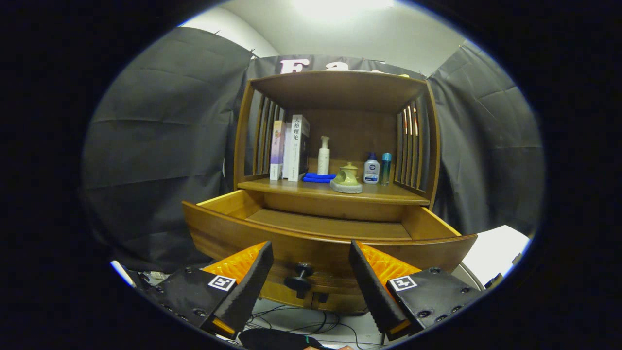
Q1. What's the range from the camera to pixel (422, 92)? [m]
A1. Maybe 0.330 m.

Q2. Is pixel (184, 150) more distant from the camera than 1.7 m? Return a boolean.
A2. False

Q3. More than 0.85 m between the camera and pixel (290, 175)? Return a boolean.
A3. False

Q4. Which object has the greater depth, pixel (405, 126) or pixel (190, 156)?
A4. Pixel (190, 156) is farther.

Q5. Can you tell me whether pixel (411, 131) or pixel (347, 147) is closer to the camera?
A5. Pixel (411, 131) is the nearer one.

